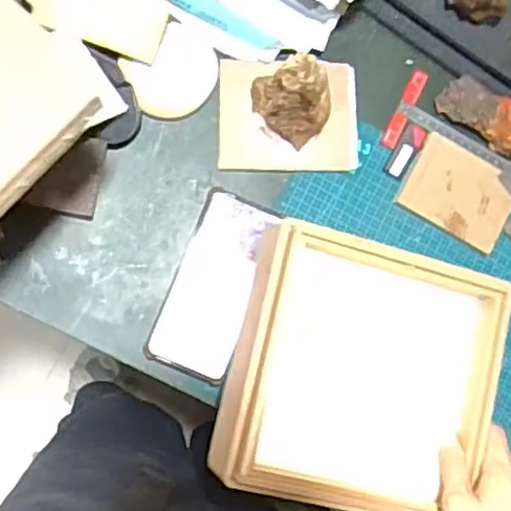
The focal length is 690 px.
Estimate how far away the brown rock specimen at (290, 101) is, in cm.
60.0
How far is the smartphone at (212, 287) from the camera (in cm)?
62.4
